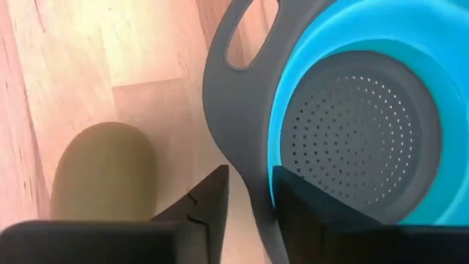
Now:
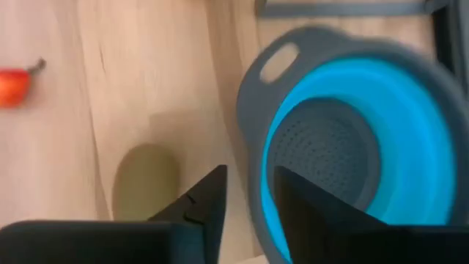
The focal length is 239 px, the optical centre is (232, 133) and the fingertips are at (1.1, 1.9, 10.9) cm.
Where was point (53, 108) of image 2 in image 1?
out of view
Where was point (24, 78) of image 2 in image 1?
out of view
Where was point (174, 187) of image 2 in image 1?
[149, 182]
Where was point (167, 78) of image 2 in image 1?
[135, 35]
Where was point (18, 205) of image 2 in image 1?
out of view
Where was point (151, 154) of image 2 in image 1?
[115, 135]
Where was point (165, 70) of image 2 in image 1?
[133, 24]
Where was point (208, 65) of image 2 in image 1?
[192, 11]
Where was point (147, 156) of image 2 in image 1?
[109, 138]
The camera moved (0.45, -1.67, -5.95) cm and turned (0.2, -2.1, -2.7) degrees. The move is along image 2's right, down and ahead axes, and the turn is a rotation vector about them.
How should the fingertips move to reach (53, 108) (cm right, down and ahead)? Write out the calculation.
Same point in image 1: out of view, so can't triangulate
Depth ≈ 19.7 cm
Right of the camera ≈ -15.0 cm
Down from the camera ≈ -2.1 cm
From the fingertips = (right, down, depth) − fingertips = (-15.0, -2.1, 19.7) − (1.1, 1.9, 10.9) = (-16.1, -4.0, 8.8) cm
Between the fingers? no
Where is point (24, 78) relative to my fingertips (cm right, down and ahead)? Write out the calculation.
Same point in image 1: out of view, so can't triangulate
Depth ≈ 18.5 cm
Right of the camera ≈ -16.3 cm
Down from the camera ≈ -4.4 cm
From the fingertips = (right, down, depth) − fingertips = (-16.3, -4.4, 18.5) − (1.1, 1.9, 10.9) = (-17.4, -6.3, 7.6) cm
Between the fingers? no
